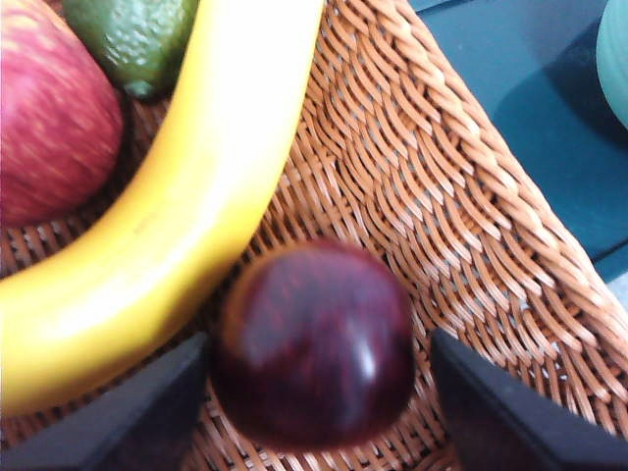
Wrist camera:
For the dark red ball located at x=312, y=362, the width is 5.4 cm.
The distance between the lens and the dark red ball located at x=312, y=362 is 10.8 cm.
